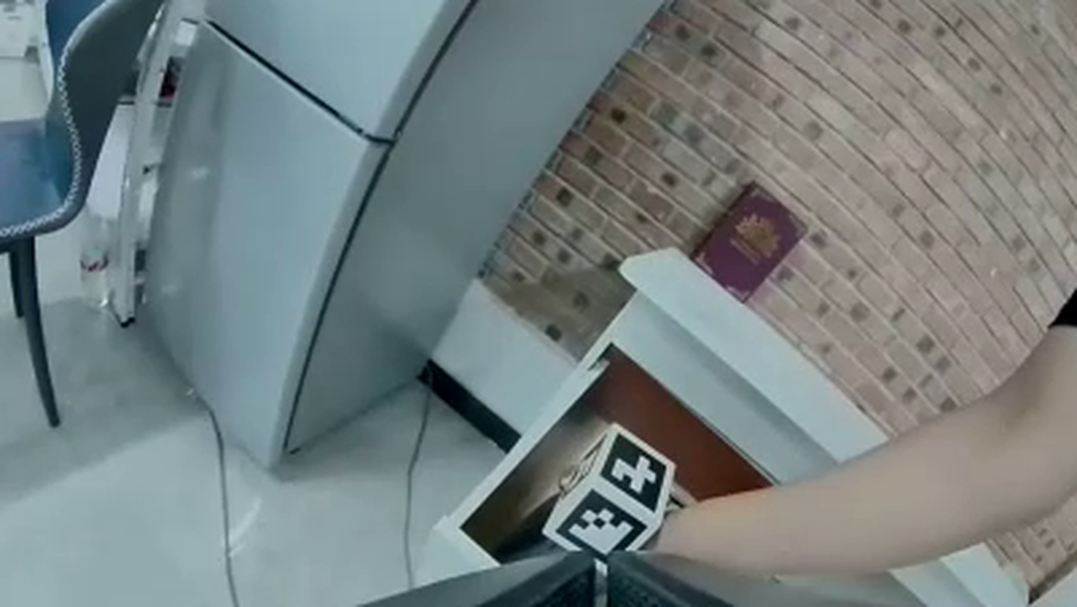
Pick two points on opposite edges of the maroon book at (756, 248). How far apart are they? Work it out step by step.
Actual size ≈ 15.2 cm
Opposite edges: (722, 220), (776, 265)
Size in pixels = √((776 - 722)² + (265 - 220)²) = 70 px
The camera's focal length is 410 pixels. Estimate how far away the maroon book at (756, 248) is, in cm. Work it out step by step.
Distance from the camera = focal length · actual size / size in pixels = 410 · 15.2 / 70 = 89.0 cm
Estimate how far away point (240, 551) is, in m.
0.537
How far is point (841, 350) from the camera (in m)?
0.883
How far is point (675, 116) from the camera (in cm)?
82.7
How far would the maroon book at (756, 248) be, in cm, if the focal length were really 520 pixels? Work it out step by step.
Distance from the camera = focal length · actual size / size in pixels = 520 · 15.2 / 70 = 112.9 cm
